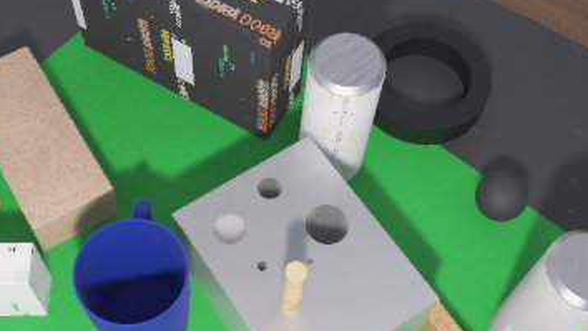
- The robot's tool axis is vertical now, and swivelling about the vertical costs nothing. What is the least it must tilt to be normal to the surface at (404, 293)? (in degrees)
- approx. 0 deg
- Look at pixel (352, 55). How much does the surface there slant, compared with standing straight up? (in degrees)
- approx. 90 deg
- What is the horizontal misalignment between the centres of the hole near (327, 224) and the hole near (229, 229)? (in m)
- approx. 0.067 m
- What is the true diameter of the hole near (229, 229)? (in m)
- approx. 0.022 m
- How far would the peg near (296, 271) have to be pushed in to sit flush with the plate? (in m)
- approx. 0.060 m
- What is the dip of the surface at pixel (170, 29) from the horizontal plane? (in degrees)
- approx. 90 deg
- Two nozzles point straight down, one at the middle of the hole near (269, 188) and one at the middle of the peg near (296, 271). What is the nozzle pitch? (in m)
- approx. 0.088 m
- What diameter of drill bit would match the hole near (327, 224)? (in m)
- approx. 0.030 m
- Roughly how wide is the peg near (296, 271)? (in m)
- approx. 0.013 m
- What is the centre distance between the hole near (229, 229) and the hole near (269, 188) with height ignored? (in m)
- approx. 0.042 m
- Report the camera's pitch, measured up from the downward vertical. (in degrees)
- approx. 30 deg
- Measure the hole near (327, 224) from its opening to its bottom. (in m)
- approx. 0.060 m
